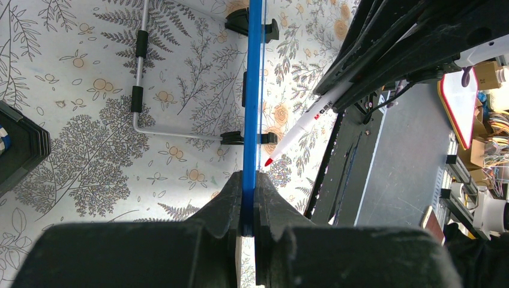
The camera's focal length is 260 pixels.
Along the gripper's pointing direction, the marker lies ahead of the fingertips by 47 millimeters.
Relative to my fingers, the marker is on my right.
